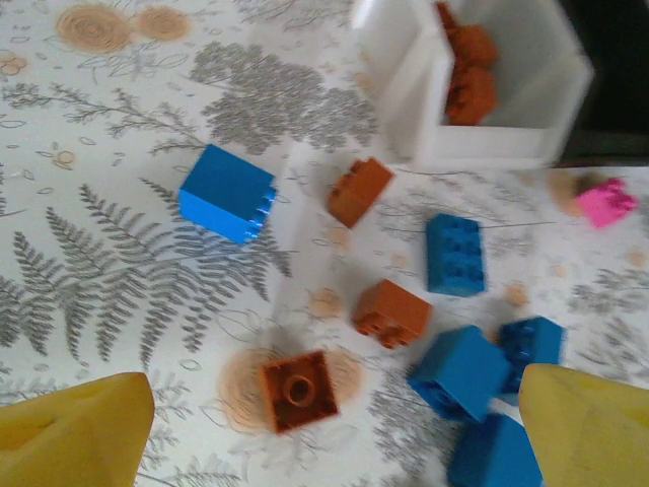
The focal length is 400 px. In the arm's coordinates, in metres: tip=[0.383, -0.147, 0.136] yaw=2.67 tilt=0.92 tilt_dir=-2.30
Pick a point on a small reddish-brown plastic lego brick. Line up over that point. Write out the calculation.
Small reddish-brown plastic lego brick: at (296, 383)
Spot straight below the gripper: (266, 405)
Error right in the picture ≈ 0.015 m
Error up in the picture ≈ 0.011 m
Picture right, in the arm's axes = (cos(yaw), sin(yaw)) = (cos(2.67), sin(2.67)) = (-0.891, 0.454)
Picture up, in the arm's axes = (-sin(yaw), cos(yaw)) = (-0.454, -0.891)
Move = error right × picture right + error up × picture up = 0.015 × (-0.891, 0.454) + 0.011 × (-0.454, -0.891) = (-0.018, -0.003) m
Goal = tip + move = (0.383, -0.147) + (-0.018, -0.003) = (0.365, -0.150) m
Length of the move = √((-0.018)² + (-0.003)²) = 0.018 m
Lined up before the move (within 0.02 m)? 0.018 < 0.02, so yes
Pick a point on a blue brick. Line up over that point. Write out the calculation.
Blue brick: at (226, 197)
Spot straight below the gripper: (266, 405)
Error right in the picture ≈ -0.027 m
Error up in the picture ≈ 0.096 m
Picture right, in the arm's axes = (cos(yaw), sin(yaw)) = (cos(2.67), sin(2.67)) = (-0.891, 0.454)
Picture up, in the arm's axes = (-sin(yaw), cos(yaw)) = (-0.454, -0.891)
Move = error right × picture right + error up × picture up = -0.027 × (-0.891, 0.454) + 0.096 × (-0.454, -0.891) = (-0.020, -0.098) m
Goal = tip + move = (0.383, -0.147) + (-0.020, -0.098) = (0.363, -0.245) m
Length of the move = √((-0.020)² + (-0.098)²) = 0.100 m
Lined up before the move (within 0.02 m)? 0.100 ≥ 0.02, so no
